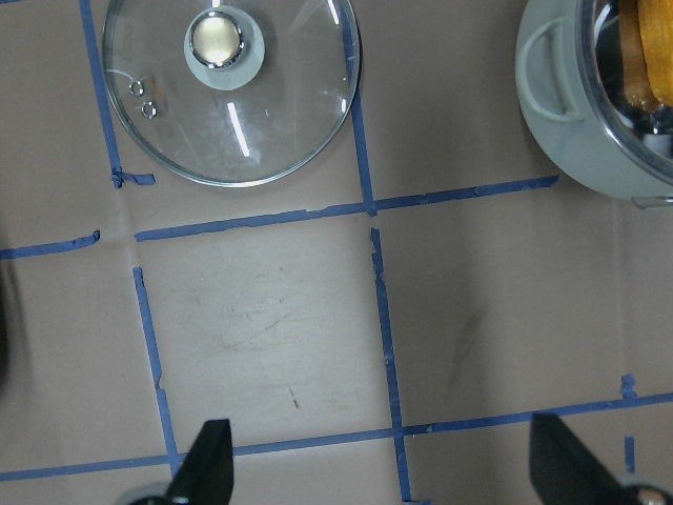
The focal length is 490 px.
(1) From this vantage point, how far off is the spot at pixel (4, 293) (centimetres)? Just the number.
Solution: 49.2
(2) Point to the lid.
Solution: (243, 117)
